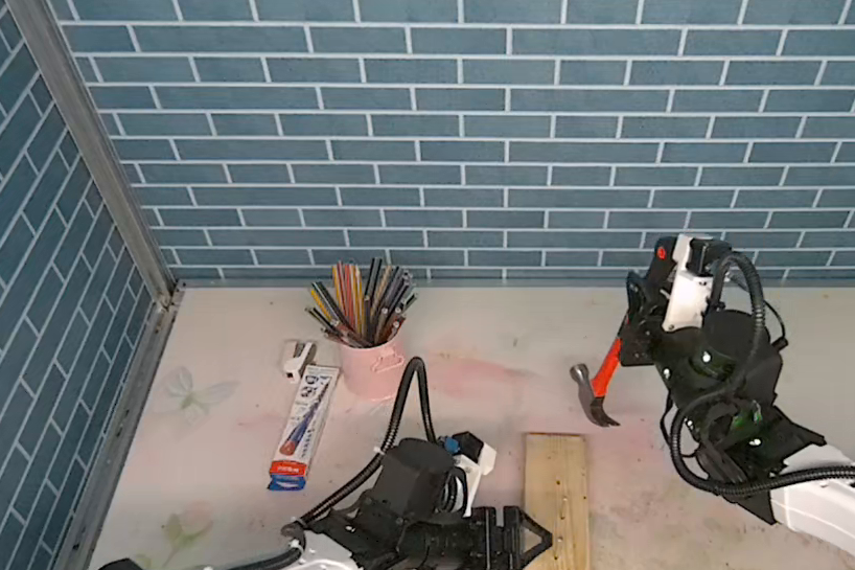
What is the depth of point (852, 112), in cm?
104.0
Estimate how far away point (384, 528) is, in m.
0.704
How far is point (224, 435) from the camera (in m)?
1.059
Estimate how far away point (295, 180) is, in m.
1.118
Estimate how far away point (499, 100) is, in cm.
102.2
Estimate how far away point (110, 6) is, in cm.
92.2
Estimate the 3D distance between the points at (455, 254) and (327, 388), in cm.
30.8
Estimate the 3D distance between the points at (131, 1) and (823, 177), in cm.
94.3
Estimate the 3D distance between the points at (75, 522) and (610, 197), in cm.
86.5
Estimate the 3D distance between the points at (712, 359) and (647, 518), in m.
0.400
